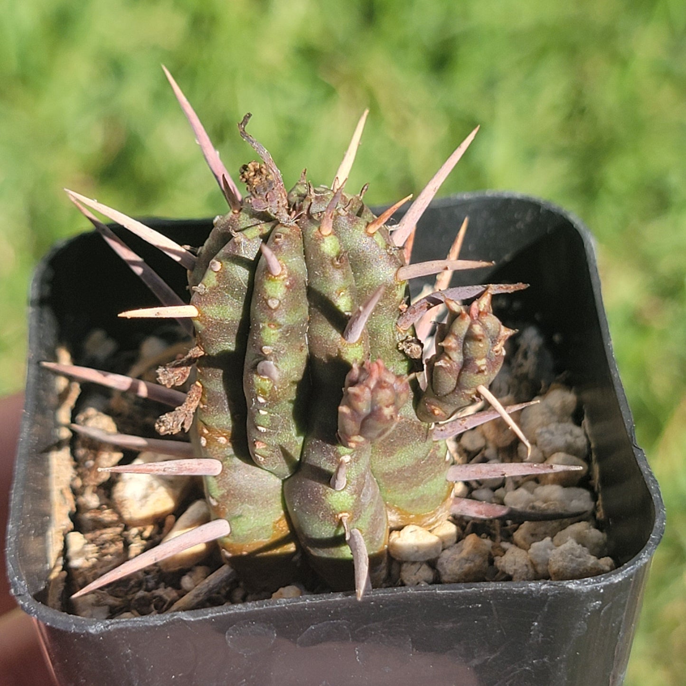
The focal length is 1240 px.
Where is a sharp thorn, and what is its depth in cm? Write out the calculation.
Pixel: (162, 553)
Edge pixels: (71, 596), (228, 522)
Apparent span = √((228 - 71)² + (596 - 522)²) = 174 px
Actual span ≈ 1.5 cm
Depth = focal length · actual span / apparent span = 1240 · 1.5 / 174 = 10.7 cm
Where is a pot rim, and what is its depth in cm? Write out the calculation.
Pixel: (328, 598)
Edge pixels: (12, 521), (631, 430)
Apparent span = √((631 - 12)² + (521 - 430)²) = 626 px
Actual span ≈ 5.3 cm
Depth = focal length · actual span / apparent span = 1240 · 5.3 / 626 = 10.5 cm
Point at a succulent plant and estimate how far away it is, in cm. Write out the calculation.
Pixel: (314, 374)
Edge pixels: (248, 115), (359, 593)
Apparent span = √((359 - 248)² + (593 - 115)²) = 491 px
Actual span ≈ 4.2 cm
Depth = focal length · actual span / apparent span = 1240 · 4.2 / 491 = 10.6 cm
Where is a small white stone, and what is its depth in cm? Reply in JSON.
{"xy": [147, 493], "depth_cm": 13.1}
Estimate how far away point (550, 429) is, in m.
0.133
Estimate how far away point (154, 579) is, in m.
0.124
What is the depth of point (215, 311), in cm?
10.5
